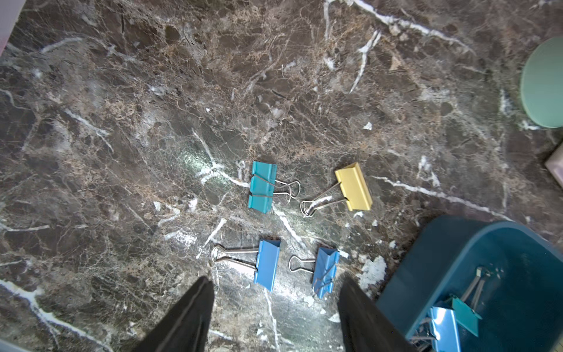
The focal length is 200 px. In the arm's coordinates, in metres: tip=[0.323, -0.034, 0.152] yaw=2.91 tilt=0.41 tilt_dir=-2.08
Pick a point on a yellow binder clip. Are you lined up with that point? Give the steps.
Yellow binder clip: at (354, 189)
Where the gripper would land: (260, 211)
Gap right in the image ≈ 0.106 m
Gap up in the image ≈ 0.026 m
Image right, in the arm's axes = (cos(yaw), sin(yaw)) = (cos(2.91), sin(2.91)) = (-0.973, 0.230)
Image up, in the arm's axes = (-sin(yaw), cos(yaw)) = (-0.230, -0.973)
Move = gap right × image right + gap up × image up = 0.106 × (-0.973, 0.230) + 0.026 × (-0.230, -0.973) = (-0.109, -0.001) m
Target = tip + move = (0.323, -0.034) + (-0.109, -0.001) = (0.214, -0.035) m
Length of the move = √((-0.109)² + (-0.001)²) = 0.109 m
Lined up (within 0.02 m)? 0.109 ≥ 0.02, so no
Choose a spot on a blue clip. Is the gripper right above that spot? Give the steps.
Blue clip: at (327, 255)
Where the gripper would land: (260, 211)
Gap right in the image ≈ 0.075 m
Gap up in the image ≈ -0.045 m
Image right, in the arm's axes = (cos(yaw), sin(yaw)) = (cos(2.91), sin(2.91)) = (-0.973, 0.230)
Image up, in the arm's axes = (-sin(yaw), cos(yaw)) = (-0.230, -0.973)
Move = gap right × image right + gap up × image up = 0.075 × (-0.973, 0.230) + (-0.045) × (-0.230, -0.973) = (-0.063, 0.061) m
Target = tip + move = (0.323, -0.034) + (-0.063, 0.061) = (0.260, 0.027) m
Length of the move = √((-0.063)² + 0.061²) = 0.088 m
Lined up (within 0.02 m)? 0.088 ≥ 0.02, so no
